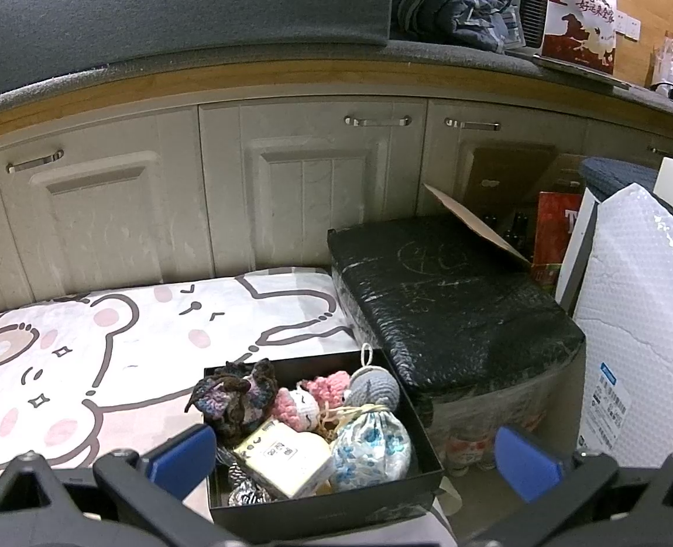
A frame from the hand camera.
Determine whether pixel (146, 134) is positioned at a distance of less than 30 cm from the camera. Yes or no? No
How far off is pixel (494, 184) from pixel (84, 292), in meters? 0.723 m
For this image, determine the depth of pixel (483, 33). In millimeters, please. 642 mm
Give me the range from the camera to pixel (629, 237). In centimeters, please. 36.1 cm
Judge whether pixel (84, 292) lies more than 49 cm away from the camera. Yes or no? Yes
